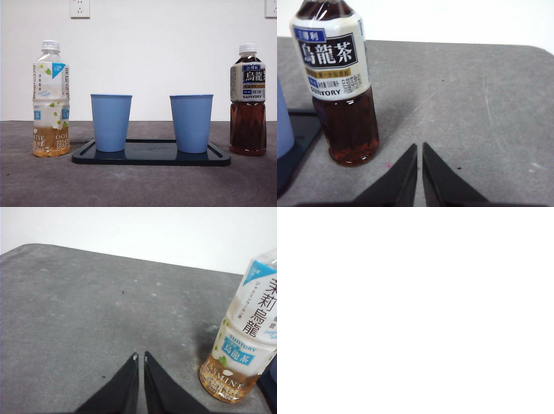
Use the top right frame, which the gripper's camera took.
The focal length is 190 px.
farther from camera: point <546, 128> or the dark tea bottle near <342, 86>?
point <546, 128>
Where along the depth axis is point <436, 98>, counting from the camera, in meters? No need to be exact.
0.39
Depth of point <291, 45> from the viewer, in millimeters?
597
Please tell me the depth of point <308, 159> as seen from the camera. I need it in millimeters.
253
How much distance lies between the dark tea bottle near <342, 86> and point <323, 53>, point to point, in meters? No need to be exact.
0.03
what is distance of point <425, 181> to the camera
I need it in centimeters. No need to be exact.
11
